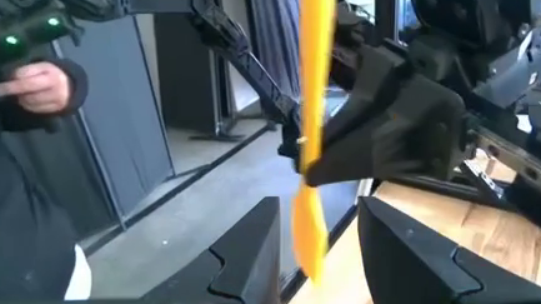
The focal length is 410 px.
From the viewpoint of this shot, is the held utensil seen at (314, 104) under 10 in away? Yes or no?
yes

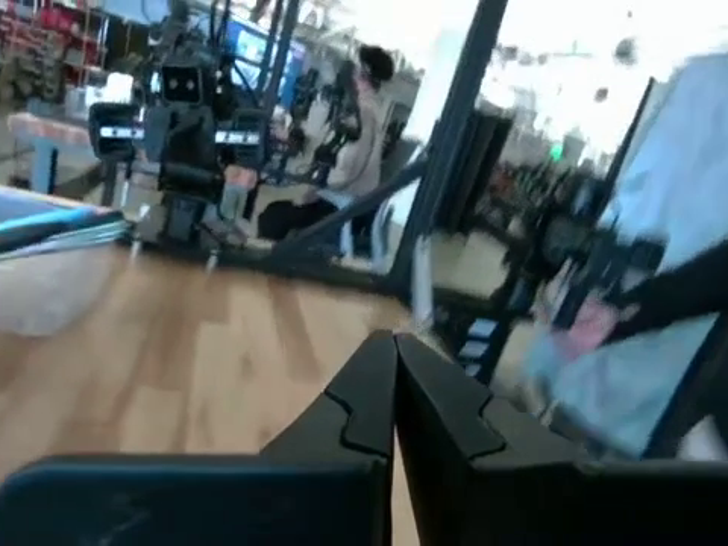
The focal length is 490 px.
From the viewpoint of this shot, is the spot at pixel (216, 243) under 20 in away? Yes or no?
no

